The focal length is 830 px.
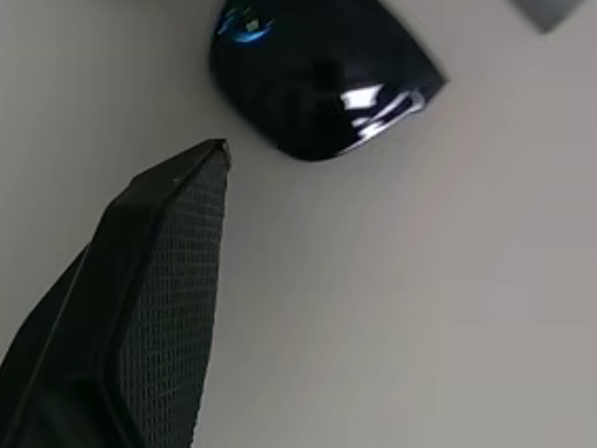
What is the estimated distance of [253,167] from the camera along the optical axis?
0.249m

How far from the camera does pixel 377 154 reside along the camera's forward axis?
259 mm

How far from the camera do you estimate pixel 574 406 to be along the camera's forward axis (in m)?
0.253

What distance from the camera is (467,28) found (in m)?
0.277

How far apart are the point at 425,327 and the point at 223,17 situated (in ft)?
0.360

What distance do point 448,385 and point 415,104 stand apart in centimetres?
8.4

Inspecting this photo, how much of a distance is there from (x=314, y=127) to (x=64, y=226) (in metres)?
0.074

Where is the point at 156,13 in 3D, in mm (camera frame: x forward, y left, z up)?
(254, 43, 65)

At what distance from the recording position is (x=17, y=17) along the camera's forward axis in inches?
9.63

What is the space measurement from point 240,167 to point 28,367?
16.5 cm

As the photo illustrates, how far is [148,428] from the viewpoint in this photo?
0.305ft

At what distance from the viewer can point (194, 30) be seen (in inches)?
10.06

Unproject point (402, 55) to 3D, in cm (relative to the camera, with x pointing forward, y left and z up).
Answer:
(24.5, -3.2, 5.1)

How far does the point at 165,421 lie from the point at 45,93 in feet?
0.540

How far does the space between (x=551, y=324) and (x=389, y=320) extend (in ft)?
0.175

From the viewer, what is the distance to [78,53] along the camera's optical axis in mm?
246

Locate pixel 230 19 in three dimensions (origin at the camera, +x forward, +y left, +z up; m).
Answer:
(0.244, 0.020, 0.061)

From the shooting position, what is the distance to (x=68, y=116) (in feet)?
0.791
